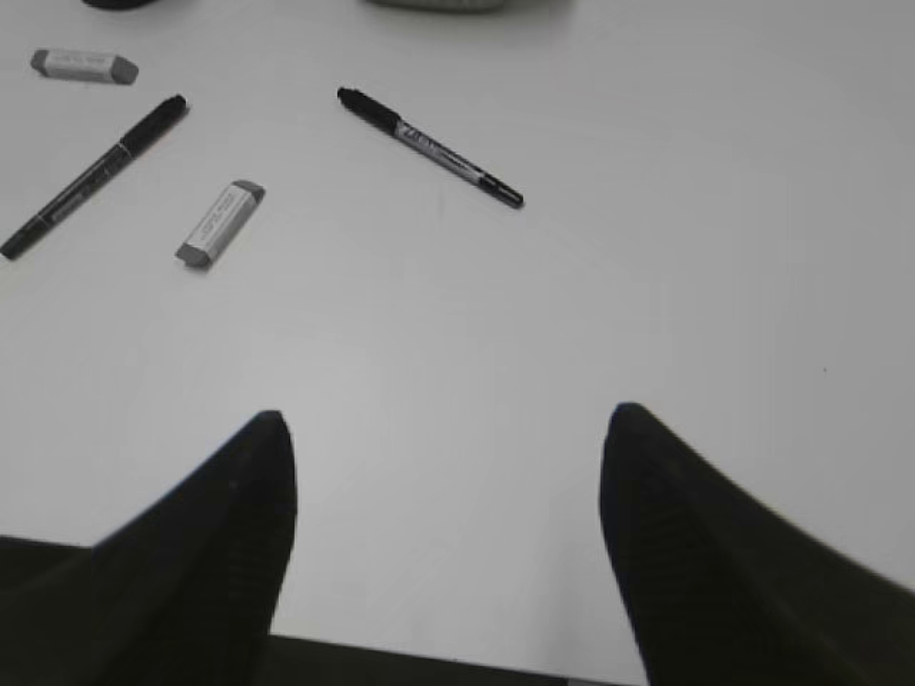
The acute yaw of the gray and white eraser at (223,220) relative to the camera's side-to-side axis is 63°.
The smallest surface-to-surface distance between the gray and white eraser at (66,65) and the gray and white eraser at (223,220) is 117 mm.
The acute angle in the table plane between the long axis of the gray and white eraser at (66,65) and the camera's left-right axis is 7°.
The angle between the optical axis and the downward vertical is 25°.
